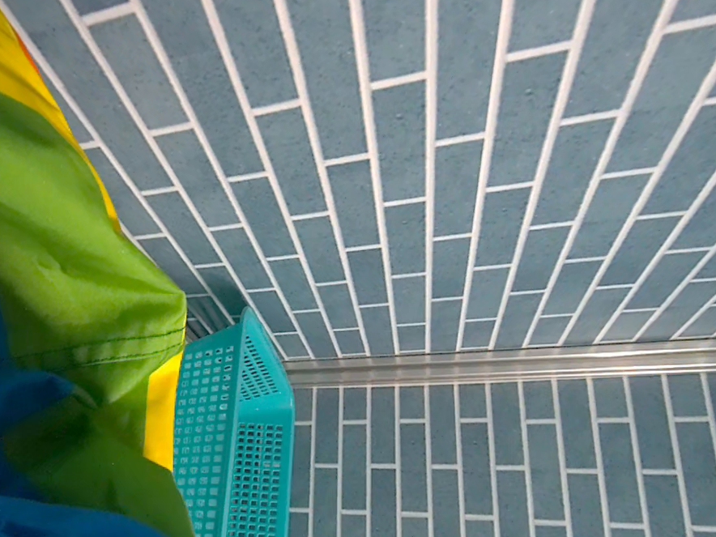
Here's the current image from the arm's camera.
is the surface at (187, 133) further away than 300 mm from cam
yes
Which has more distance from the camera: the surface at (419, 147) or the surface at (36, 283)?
the surface at (419, 147)
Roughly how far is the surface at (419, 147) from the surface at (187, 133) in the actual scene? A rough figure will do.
roughly 179 mm
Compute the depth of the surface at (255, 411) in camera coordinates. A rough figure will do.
roughly 764 mm
